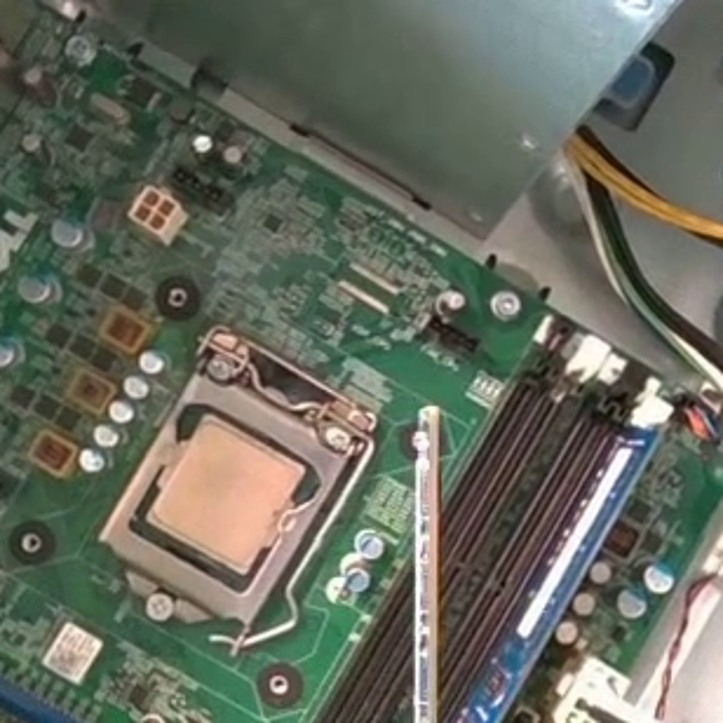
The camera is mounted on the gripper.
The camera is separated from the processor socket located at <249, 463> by 10in.
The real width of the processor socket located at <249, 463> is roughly 2in.
